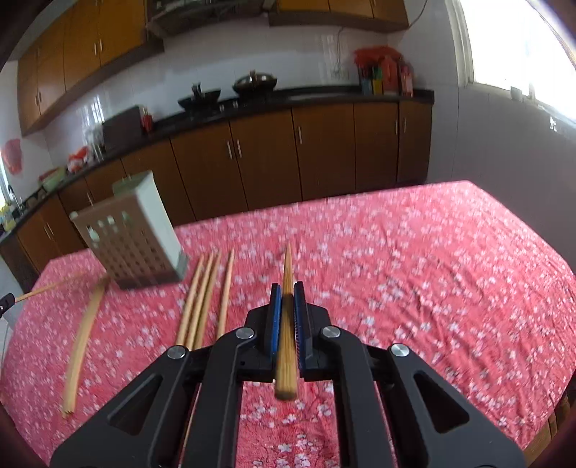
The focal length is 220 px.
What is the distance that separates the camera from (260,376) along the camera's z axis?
0.065m

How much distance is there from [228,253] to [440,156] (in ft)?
5.973

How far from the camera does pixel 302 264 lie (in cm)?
28.2

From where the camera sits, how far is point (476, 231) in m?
0.281

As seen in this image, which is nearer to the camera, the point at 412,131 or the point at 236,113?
the point at 236,113

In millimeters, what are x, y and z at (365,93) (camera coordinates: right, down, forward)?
(647, -1174, 1506)

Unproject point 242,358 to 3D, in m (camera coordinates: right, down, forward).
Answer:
(-0.016, 0.044, 0.069)

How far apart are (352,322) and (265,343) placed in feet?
0.511

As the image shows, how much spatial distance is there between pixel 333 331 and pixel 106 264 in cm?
32.4

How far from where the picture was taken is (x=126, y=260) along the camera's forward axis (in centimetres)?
24.3

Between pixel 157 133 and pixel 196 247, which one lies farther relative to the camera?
pixel 157 133

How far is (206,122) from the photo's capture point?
111.4 cm

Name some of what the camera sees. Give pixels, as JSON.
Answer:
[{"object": "dark counter", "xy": [288, 99]}, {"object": "bright window", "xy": [522, 47]}]

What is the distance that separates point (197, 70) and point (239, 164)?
965mm

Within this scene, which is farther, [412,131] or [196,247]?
[412,131]

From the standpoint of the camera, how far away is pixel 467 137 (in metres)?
1.064

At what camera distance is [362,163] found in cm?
147.0

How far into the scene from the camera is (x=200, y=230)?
0.376 metres
